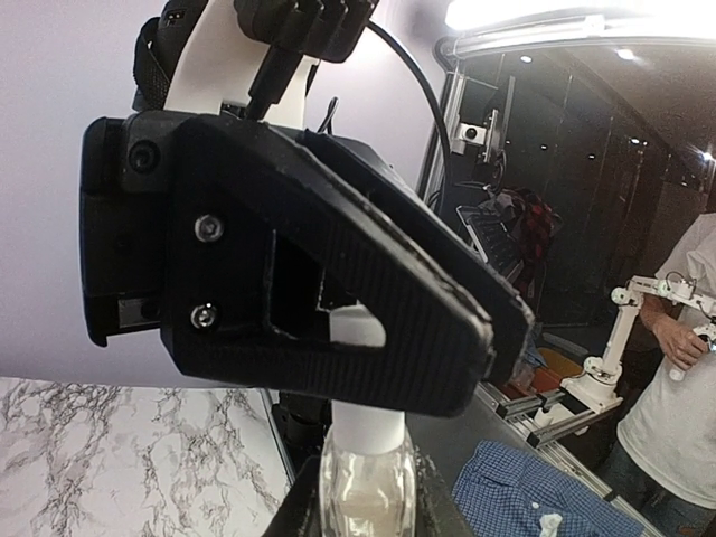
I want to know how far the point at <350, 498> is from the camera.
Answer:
3 inches
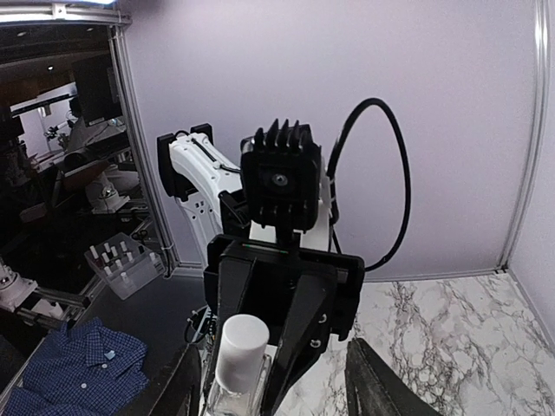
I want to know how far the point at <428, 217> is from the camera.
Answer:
27 inches
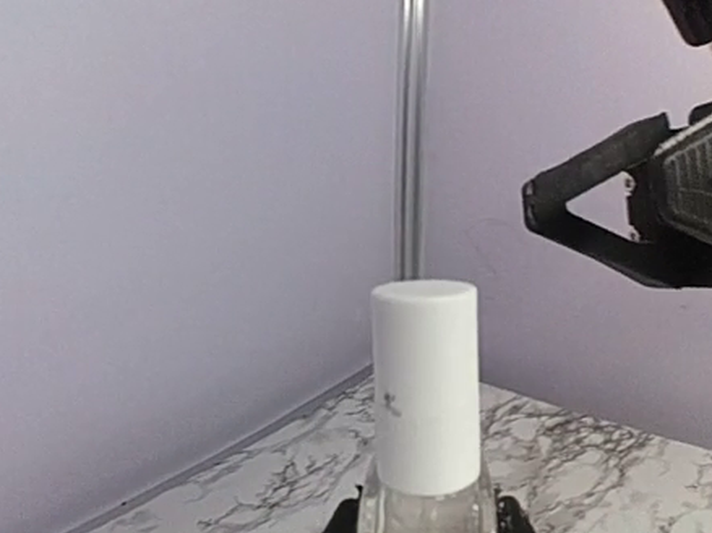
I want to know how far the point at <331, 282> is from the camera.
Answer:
31 inches
